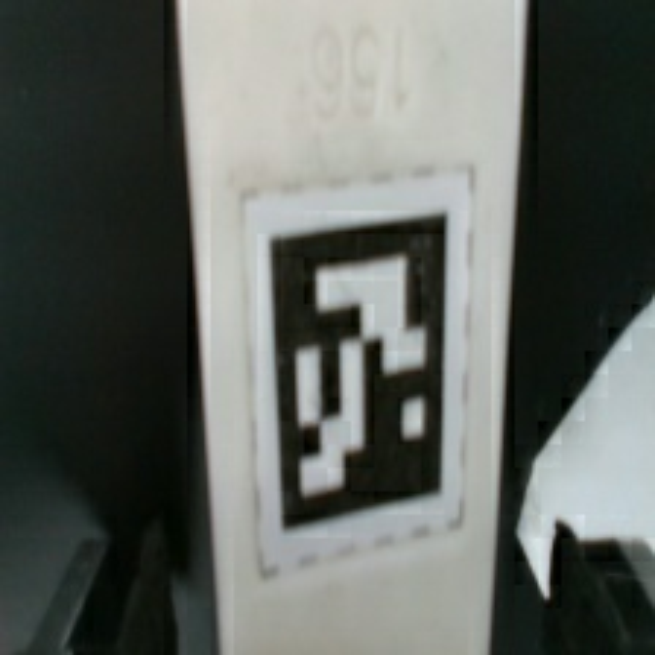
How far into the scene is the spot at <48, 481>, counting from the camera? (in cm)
About 8.4 centimetres.
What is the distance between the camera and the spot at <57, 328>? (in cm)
About 8.0 centimetres.
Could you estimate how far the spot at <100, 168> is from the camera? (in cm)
About 7.6 centimetres.
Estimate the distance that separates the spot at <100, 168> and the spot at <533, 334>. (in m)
About 0.084 metres.
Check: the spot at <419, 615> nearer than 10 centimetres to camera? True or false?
True.
